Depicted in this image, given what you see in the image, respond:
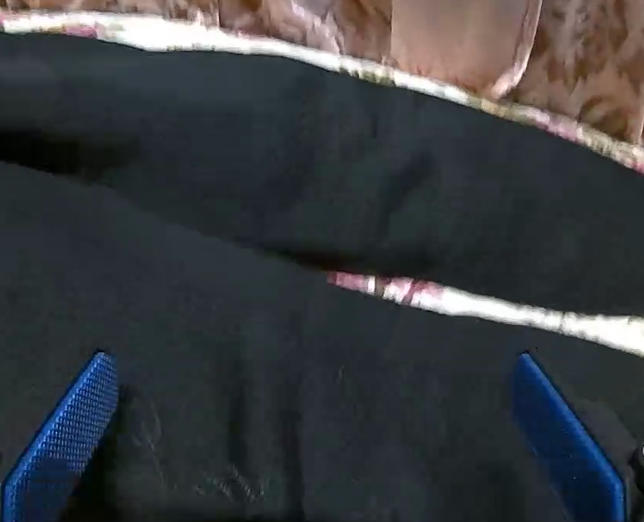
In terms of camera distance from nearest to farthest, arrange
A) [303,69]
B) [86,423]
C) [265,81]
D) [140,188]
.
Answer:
[86,423]
[140,188]
[265,81]
[303,69]

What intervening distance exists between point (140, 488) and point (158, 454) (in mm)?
11

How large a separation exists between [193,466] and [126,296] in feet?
0.192

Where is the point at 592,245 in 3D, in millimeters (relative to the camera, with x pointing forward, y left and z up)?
(218, -139, 5)

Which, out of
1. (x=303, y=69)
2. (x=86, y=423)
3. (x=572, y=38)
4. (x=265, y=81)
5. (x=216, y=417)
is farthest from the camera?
(x=572, y=38)

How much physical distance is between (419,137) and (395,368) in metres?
0.116

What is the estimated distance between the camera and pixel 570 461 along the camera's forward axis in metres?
0.080

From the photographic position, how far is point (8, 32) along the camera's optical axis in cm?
17.1

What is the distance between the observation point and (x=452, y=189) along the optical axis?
8.03 inches

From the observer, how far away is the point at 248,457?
11.6cm

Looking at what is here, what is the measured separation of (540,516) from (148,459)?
0.371 feet

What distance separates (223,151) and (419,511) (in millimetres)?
132

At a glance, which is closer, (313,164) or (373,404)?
(373,404)

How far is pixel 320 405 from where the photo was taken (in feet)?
0.434

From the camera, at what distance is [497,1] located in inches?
11.12

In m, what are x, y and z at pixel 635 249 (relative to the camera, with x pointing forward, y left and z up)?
(0.226, -0.176, 0.003)

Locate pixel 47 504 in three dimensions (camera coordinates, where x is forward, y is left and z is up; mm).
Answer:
(69, 50, -46)

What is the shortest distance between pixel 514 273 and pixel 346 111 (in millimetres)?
104

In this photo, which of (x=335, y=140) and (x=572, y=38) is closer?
(x=335, y=140)

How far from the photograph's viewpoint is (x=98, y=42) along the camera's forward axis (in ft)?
0.580

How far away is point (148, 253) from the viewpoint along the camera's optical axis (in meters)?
0.155

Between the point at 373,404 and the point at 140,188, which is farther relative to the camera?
the point at 140,188

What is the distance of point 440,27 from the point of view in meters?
0.316
